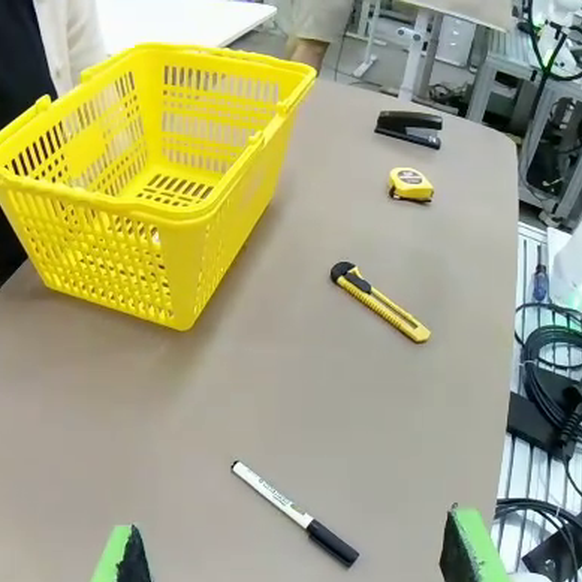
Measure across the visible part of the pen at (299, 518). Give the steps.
True span ~ 13.5 cm
Endpoints: (232, 466), (353, 560)
Span in pixels = sqrt((353 - 232)**2 + (560 - 466)**2) = 153 px
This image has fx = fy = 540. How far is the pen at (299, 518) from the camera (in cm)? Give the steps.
Depth = focal length * true span / span in pixels = 540 * 13.5 / 153 = 47.6 cm
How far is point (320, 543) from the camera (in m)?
0.44
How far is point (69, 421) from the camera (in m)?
0.50
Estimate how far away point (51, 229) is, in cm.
47.7
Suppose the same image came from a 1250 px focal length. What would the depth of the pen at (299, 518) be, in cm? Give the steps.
Depth = focal length * true span / span in pixels = 1250 * 13.5 / 153 = 110.3 cm
